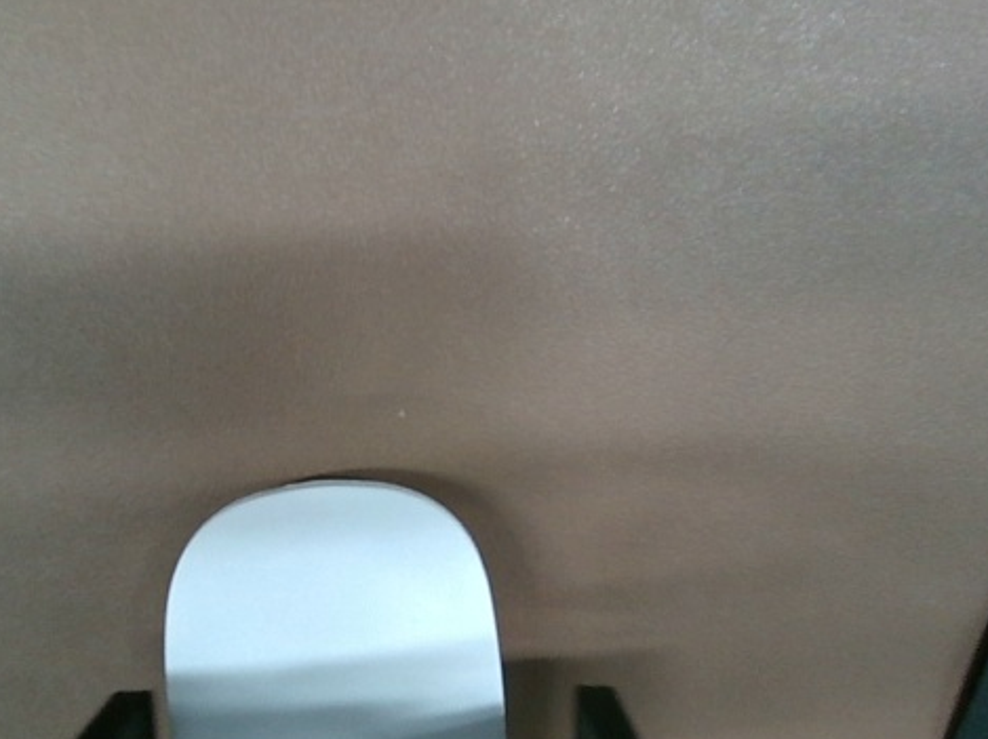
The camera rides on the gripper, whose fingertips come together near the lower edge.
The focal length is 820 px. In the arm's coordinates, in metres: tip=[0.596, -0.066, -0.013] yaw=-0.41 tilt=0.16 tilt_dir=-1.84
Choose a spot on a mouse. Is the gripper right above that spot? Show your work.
Mouse: pixel (333, 628)
Spot straight below the gripper: (368, 713)
Gap right in the image ≈ -0.005 m
Gap up in the image ≈ 0.028 m
Image right, in the arm's axes = (cos(yaw), sin(yaw)) = (cos(-0.41), sin(-0.41)) = (0.917, -0.399)
Image up, in the arm's axes = (-sin(yaw), cos(yaw)) = (0.399, 0.917)
Move = gap right · image right + gap up · image up = -0.005 · (0.917, -0.399) + 0.028 · (0.399, 0.917) = (0.007, 0.028) m
Goal = tip + move = (0.596, -0.066) + (0.007, 0.028) = (0.603, -0.038) m
Distance to move = √(0.007² + 0.028²) = 0.029 m
Lined up (within 0.02 m)? 0.029 ≥ 0.02, so no
